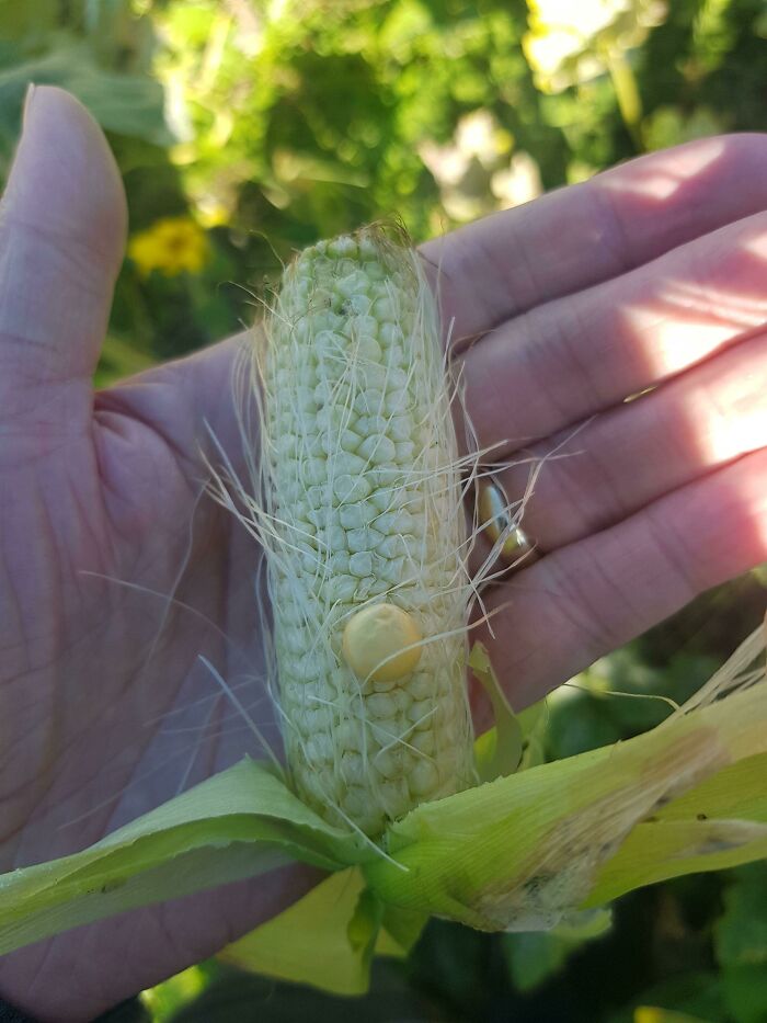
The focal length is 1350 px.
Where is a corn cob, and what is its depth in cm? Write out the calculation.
Location: (366, 534)
Opposite edges: (348, 236), (379, 832)
Span in pixels = sqrt((379 - 348)^2 + (832 - 236)^2) = 597 px
Real span: about 9.8 cm
Distance = focal length * real span / span in pixels = 1350 * 9.8 / 597 = 22.2 cm
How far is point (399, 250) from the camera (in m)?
0.233
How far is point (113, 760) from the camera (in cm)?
24.3
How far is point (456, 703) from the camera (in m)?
0.221
